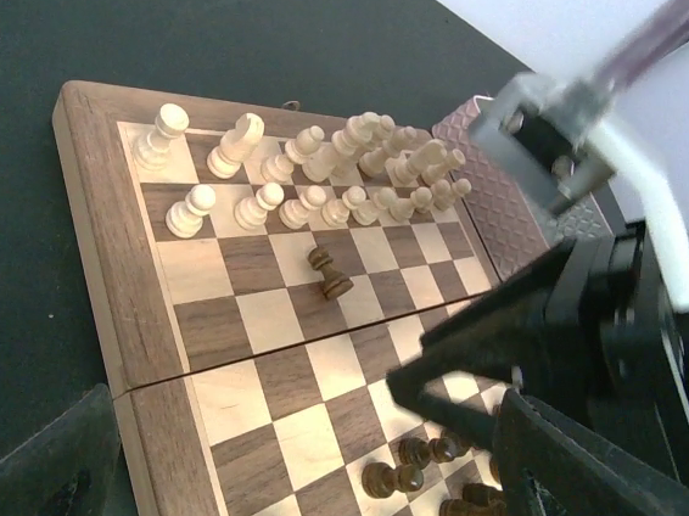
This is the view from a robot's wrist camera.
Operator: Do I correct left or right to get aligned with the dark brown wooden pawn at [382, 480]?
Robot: Right
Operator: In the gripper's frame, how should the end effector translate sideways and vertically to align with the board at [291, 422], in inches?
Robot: Left 0.3in, then down 3.4in
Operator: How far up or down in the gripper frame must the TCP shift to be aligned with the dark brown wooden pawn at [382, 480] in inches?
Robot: Down 4.5in
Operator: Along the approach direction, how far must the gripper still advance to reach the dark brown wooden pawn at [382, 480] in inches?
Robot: Roughly 3.1in
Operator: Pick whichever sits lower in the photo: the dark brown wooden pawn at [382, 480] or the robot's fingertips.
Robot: The dark brown wooden pawn at [382, 480]
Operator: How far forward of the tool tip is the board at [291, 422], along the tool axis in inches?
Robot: Roughly 3.4in
